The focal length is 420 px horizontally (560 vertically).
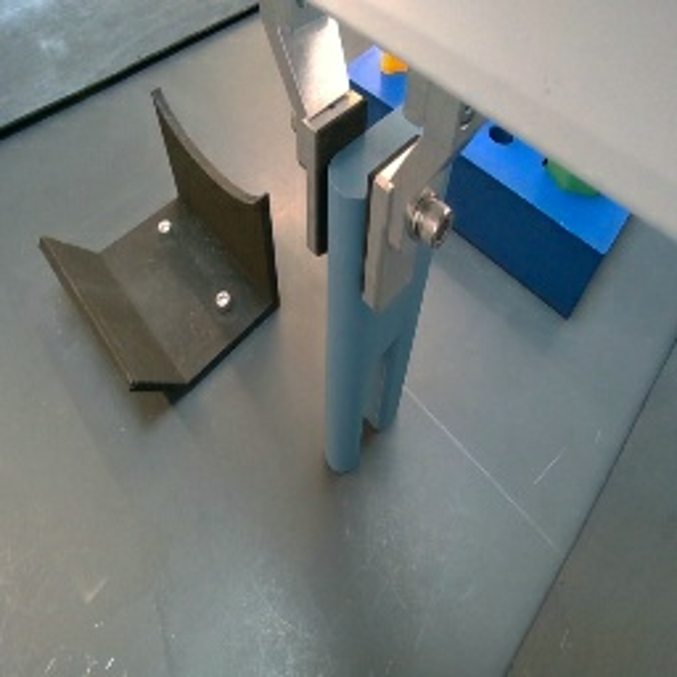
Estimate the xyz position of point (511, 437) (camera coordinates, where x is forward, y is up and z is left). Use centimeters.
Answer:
(25.3, -4.4, -11.1)

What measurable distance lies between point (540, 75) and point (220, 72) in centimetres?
44.3

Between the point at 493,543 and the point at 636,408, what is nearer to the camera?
the point at 493,543

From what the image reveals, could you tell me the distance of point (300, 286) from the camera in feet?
1.000

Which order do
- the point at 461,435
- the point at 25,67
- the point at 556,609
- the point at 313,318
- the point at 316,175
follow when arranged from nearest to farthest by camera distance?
the point at 316,175
the point at 556,609
the point at 461,435
the point at 313,318
the point at 25,67

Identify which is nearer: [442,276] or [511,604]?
[511,604]

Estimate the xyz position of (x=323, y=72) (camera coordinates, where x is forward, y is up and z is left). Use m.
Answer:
(0.126, 0.062, 0.002)

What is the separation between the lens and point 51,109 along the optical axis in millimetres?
396

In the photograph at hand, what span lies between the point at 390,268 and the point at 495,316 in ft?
0.610

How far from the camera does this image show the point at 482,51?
6.5cm

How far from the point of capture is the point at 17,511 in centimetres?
22.9

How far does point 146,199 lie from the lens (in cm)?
34.5

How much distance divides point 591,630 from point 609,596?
1.6 cm

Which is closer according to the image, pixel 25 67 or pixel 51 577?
pixel 51 577

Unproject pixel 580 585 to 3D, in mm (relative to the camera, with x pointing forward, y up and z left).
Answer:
(200, -90, -122)

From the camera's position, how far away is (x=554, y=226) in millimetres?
269

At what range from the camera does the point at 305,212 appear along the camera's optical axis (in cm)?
34.0

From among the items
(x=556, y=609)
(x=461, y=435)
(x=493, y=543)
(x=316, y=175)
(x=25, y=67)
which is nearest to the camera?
(x=316, y=175)

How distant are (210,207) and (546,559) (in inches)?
10.58

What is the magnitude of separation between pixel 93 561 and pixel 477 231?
0.298m

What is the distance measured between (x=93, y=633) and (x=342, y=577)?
12.5 centimetres

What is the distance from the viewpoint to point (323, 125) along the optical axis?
12.8 cm

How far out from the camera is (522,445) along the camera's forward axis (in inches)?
9.87
